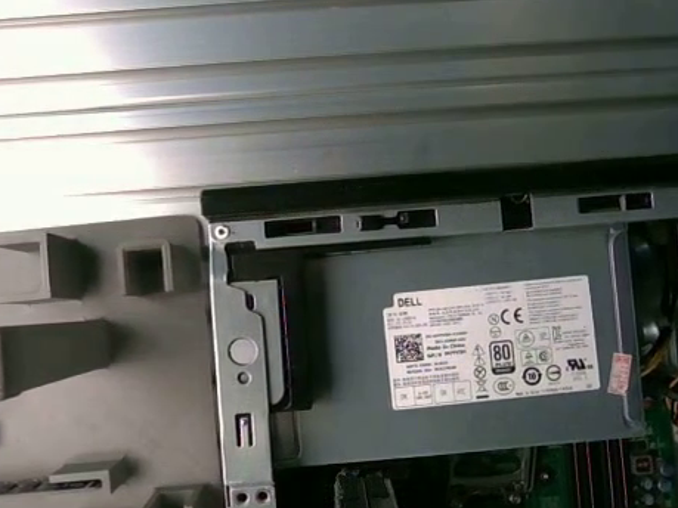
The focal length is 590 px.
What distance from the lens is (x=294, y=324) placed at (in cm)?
20.4

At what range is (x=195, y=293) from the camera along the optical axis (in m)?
0.365

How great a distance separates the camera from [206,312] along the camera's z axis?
365mm

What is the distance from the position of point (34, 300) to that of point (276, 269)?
20.2 cm

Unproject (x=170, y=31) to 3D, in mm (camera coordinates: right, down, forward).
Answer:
(-110, -145, 384)

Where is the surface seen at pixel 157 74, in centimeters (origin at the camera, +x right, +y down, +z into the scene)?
(-11.9, -11.7, 38.2)

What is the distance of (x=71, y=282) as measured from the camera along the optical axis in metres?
0.349

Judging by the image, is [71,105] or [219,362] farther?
[71,105]

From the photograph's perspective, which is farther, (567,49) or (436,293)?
(567,49)

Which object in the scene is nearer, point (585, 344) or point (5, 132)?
point (585, 344)

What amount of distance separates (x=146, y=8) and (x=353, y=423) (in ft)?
1.023

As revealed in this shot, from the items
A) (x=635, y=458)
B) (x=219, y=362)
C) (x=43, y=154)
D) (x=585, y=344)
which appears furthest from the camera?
(x=43, y=154)

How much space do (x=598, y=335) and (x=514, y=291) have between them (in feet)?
0.117

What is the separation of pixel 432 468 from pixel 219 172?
0.741 ft

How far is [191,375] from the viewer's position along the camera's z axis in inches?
14.22

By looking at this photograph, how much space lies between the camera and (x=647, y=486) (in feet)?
1.129

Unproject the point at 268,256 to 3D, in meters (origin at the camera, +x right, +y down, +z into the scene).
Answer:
(-0.025, 0.001, 0.206)

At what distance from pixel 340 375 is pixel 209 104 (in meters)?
0.236

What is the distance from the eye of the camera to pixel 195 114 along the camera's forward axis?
0.380 metres

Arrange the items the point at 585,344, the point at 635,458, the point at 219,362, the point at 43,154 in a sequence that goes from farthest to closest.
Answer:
the point at 43,154 > the point at 635,458 > the point at 585,344 > the point at 219,362

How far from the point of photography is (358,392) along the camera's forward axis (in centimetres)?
21.3

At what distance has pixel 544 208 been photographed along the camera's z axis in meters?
0.212

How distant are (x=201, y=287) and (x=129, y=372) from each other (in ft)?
0.230
